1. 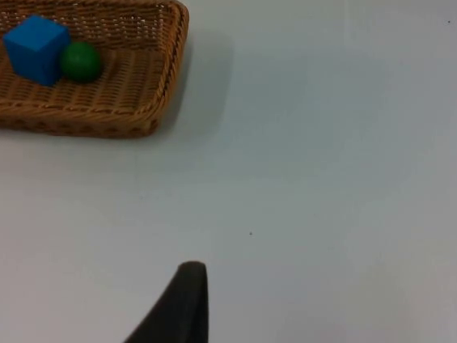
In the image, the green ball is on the left.
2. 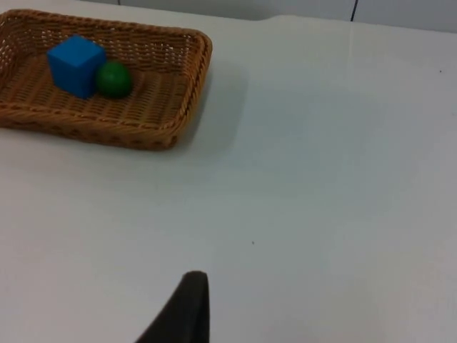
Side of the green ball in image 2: left.
